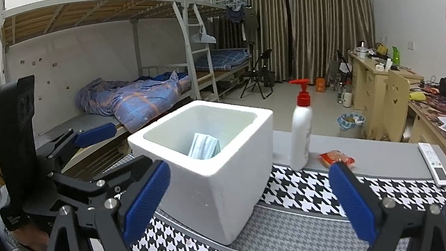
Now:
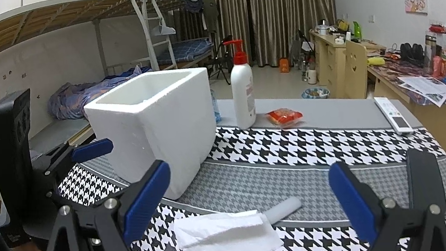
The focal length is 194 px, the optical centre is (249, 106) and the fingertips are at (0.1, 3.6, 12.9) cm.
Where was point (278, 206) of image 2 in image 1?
out of view
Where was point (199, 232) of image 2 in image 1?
out of view
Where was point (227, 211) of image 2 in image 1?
out of view
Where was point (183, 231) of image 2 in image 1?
out of view
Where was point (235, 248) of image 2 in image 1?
out of view
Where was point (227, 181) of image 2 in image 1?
[281, 230]
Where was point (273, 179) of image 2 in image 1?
[326, 230]
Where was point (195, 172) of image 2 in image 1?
[248, 217]
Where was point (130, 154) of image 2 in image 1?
[187, 203]
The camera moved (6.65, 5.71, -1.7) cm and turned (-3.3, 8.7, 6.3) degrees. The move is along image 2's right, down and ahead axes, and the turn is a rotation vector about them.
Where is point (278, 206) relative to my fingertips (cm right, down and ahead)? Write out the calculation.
In image 1: out of view, so can't triangulate
Estimated depth ~ 23.3 cm
Right of the camera ~ 3.9 cm
Down from the camera ~ 13.3 cm
Offset = (right, down, depth) - fingertips = (3.9, 13.3, 23.3) - (0.1, 3.6, 12.9) = (3.8, 9.7, 10.4) cm
Would the fingertips close on that exact spot? no
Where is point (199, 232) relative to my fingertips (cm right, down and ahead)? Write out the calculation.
In image 1: out of view, so can't triangulate
Estimated depth ~ 18.3 cm
Right of the camera ~ -5.7 cm
Down from the camera ~ 14.5 cm
Offset = (right, down, depth) - fingertips = (-5.7, 14.5, 18.3) - (0.1, 3.6, 12.9) = (-5.8, 10.9, 5.4) cm
Would the fingertips close on that exact spot? no
